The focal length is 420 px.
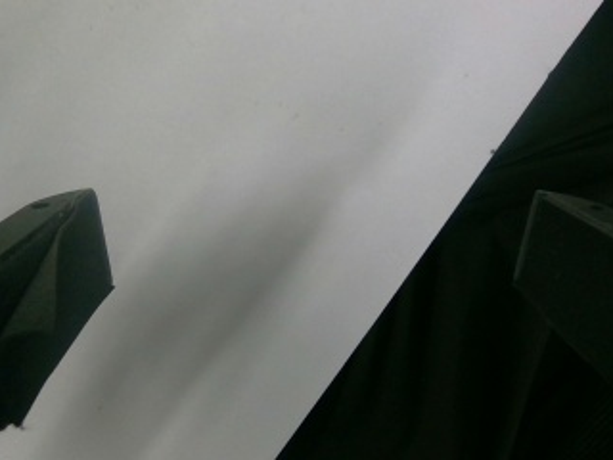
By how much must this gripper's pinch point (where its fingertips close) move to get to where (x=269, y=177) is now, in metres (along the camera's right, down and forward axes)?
(-0.014, -0.013, 0.028)

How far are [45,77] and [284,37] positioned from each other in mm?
69

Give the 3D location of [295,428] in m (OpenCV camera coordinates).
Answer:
(-0.004, 0.076, 0.159)

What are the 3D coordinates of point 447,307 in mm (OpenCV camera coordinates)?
(63, 35, 188)

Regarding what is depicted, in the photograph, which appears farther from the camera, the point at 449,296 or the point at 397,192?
the point at 449,296

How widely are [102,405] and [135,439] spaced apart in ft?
0.057

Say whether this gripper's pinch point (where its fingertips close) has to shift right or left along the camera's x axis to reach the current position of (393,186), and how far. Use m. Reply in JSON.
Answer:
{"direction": "right", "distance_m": 0.029}

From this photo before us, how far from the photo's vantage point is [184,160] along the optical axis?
12.6 cm

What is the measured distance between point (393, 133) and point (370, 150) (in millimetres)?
10

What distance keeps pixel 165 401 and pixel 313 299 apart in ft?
0.200

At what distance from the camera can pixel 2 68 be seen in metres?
0.107

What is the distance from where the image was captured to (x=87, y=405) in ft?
0.432

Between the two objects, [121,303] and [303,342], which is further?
[303,342]

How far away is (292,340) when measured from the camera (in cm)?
15.0

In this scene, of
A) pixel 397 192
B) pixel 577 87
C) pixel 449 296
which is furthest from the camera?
pixel 577 87

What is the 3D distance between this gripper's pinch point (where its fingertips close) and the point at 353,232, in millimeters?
44

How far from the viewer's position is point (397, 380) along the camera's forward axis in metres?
0.175

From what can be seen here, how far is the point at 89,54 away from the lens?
0.369 ft

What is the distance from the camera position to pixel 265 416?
153mm

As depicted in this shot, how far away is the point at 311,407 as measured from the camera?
15.8 centimetres

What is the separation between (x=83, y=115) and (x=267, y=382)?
106 millimetres

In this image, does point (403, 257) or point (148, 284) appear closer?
point (148, 284)

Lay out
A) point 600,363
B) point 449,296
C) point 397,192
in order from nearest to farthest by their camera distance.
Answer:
1. point 600,363
2. point 397,192
3. point 449,296

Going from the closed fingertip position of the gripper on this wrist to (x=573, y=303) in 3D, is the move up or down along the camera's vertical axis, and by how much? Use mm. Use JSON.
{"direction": "down", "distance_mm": 18}

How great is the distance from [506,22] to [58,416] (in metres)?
0.203

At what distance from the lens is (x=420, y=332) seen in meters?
0.179

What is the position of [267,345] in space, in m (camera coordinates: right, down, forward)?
(-0.014, 0.041, 0.147)
